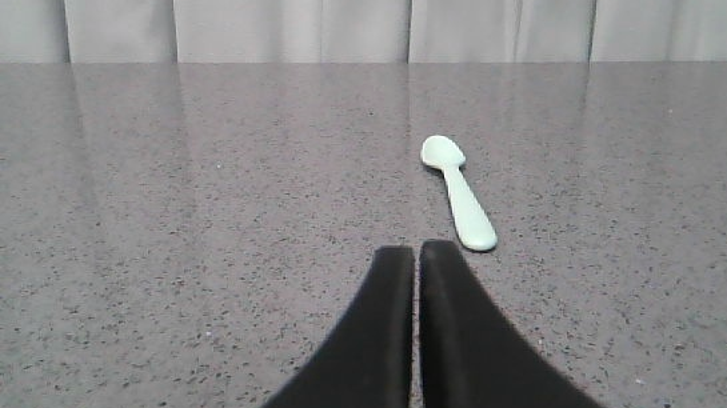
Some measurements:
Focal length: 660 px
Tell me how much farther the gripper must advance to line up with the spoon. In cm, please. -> about 35.2 cm
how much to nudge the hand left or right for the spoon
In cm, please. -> right 2.8 cm
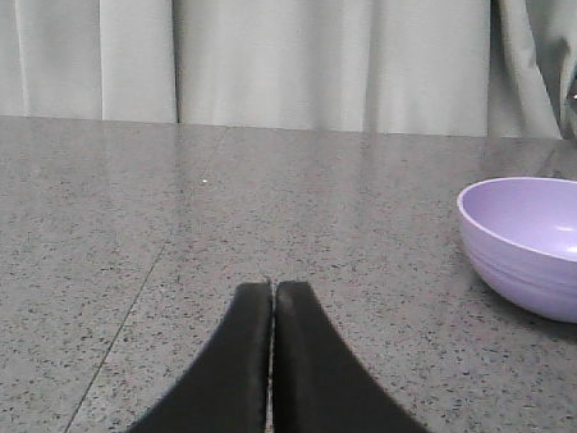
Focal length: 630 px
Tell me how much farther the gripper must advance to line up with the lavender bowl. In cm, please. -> about 29.3 cm
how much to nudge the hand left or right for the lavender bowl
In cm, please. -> right 19.4 cm
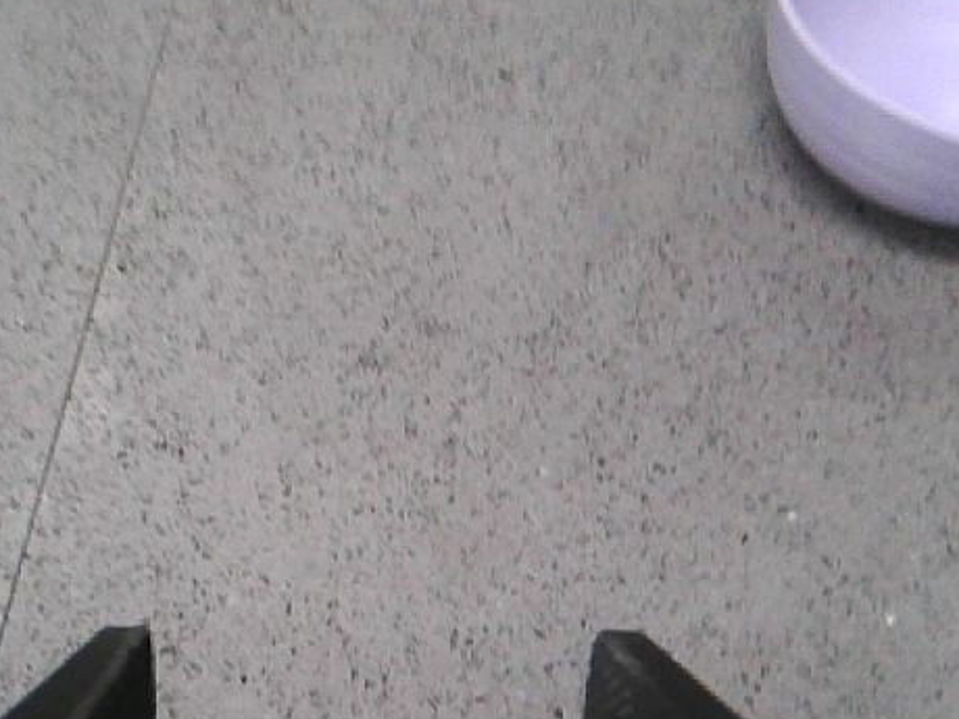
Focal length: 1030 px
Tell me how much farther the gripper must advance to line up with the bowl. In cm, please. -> about 26.9 cm
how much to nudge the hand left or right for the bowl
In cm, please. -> right 18.3 cm
